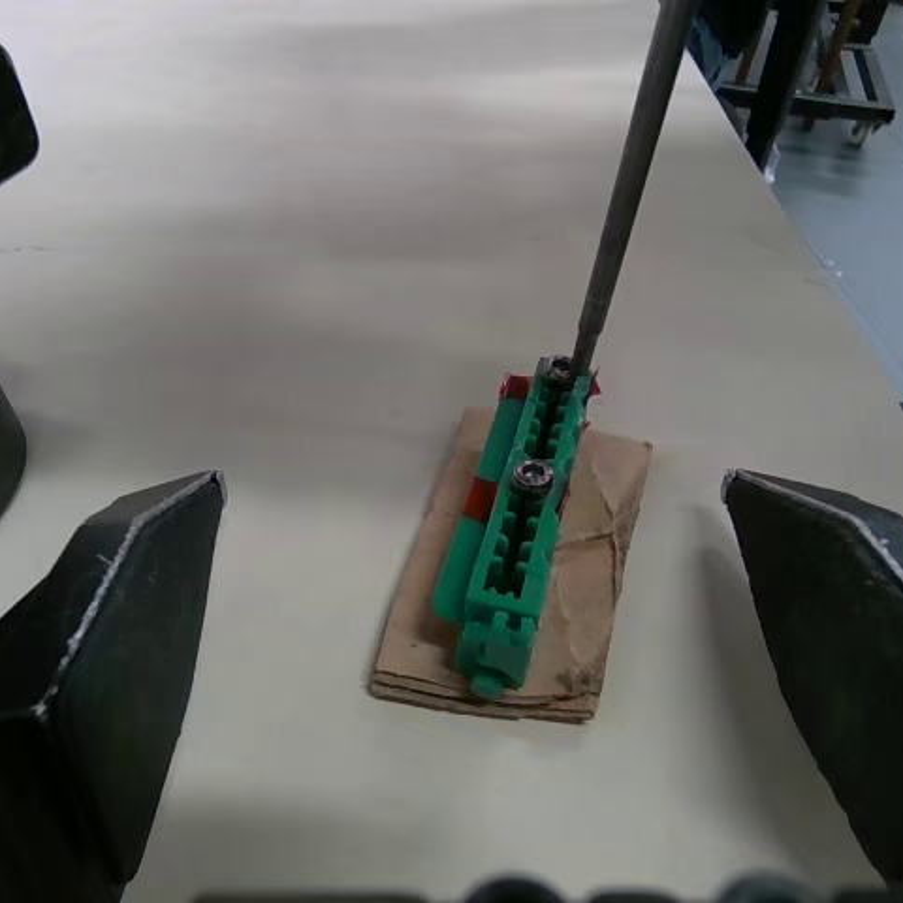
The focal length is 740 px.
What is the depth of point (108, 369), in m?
0.128
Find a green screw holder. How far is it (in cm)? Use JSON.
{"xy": [491, 584], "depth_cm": 8.6}
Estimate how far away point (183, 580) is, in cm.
8.9
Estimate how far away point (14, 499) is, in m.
0.109
